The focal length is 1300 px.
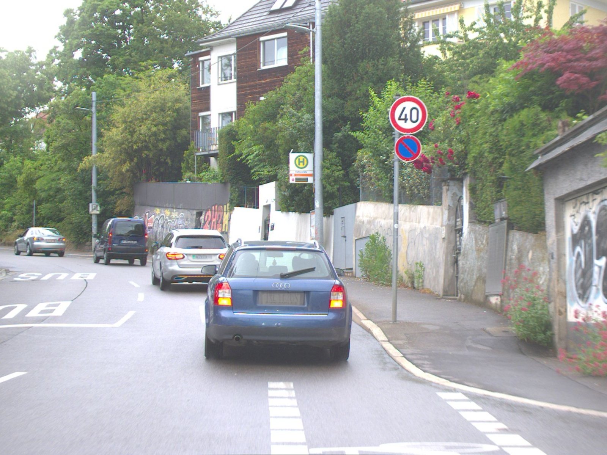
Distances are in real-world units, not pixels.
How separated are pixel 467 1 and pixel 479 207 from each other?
104ft

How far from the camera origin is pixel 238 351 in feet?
49.7

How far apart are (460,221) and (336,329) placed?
1281cm

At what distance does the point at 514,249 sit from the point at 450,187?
6.92 metres

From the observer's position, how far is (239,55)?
6595 cm

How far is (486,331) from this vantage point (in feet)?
63.8

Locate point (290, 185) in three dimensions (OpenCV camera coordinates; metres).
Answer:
(-0.45, -1.50, 46.34)

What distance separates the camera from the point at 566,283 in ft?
59.6

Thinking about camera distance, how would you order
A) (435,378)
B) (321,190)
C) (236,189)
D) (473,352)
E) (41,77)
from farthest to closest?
1. (236,189)
2. (41,77)
3. (321,190)
4. (473,352)
5. (435,378)

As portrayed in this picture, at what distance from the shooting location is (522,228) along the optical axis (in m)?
21.8

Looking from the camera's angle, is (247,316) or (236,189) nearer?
(247,316)

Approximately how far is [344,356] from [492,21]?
135 ft

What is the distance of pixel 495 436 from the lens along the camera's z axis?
9.66 metres

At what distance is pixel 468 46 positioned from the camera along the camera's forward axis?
4988 cm

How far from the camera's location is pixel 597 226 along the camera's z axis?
1690cm

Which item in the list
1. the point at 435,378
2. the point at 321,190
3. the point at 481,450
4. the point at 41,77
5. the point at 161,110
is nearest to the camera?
the point at 481,450

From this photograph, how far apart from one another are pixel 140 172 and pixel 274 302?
177 ft

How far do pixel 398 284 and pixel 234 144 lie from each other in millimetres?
23968

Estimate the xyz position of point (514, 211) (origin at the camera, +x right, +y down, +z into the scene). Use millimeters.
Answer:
(3688, -286, 22692)

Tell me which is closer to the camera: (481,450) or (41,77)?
(481,450)

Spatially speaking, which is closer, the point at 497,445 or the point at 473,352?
the point at 497,445

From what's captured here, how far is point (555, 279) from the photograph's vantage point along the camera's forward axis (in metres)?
19.1

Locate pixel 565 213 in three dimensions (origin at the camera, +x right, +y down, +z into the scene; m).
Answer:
(3.63, -0.19, 18.06)
